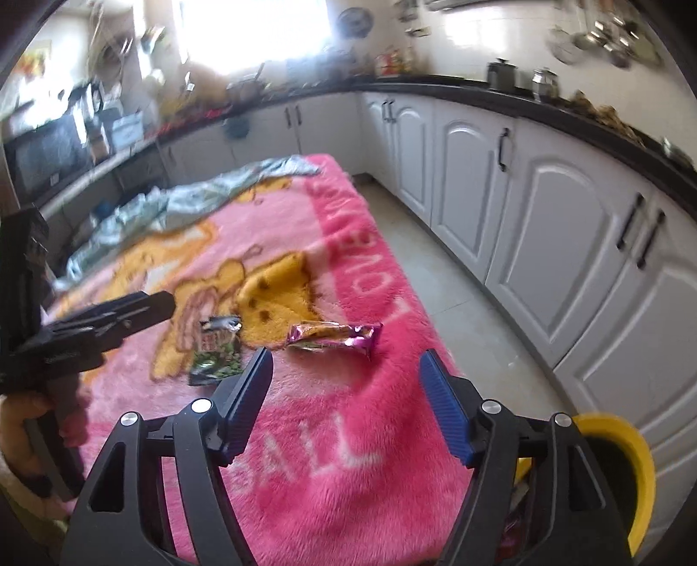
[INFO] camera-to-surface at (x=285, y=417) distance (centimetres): 19
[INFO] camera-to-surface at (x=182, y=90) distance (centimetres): 116
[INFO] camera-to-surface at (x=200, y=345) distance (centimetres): 23
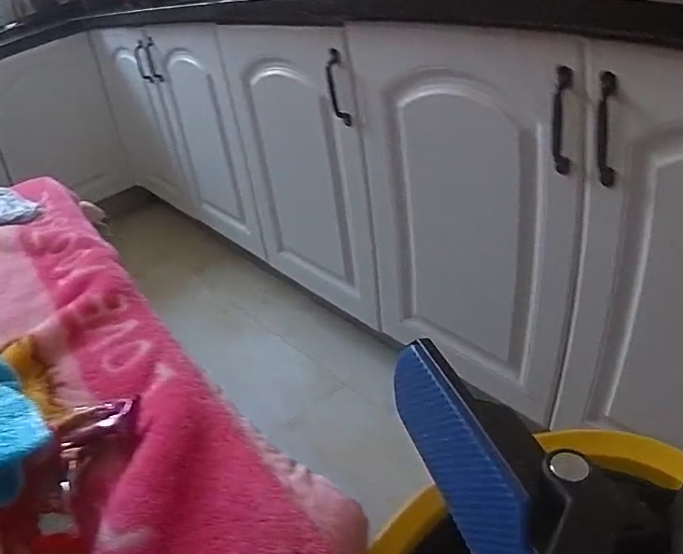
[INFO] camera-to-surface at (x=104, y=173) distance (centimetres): 184
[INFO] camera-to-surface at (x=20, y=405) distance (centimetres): 30
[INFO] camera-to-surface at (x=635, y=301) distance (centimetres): 65
